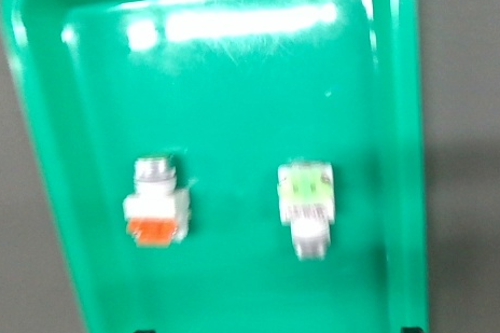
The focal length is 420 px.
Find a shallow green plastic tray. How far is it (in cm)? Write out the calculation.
Pixel: (55, 195)
Opposite edges: (42, 176), (422, 161)
Apparent span = sqrt((422 - 42)^2 + (176 - 161)^2) = 380 px
Physical span: about 26.3 cm
Depth = focal length * physical span / apparent span = 420 * 26.3 / 380 = 29.1 cm
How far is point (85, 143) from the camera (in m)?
0.310
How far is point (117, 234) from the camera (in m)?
0.332
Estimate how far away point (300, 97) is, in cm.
29.2
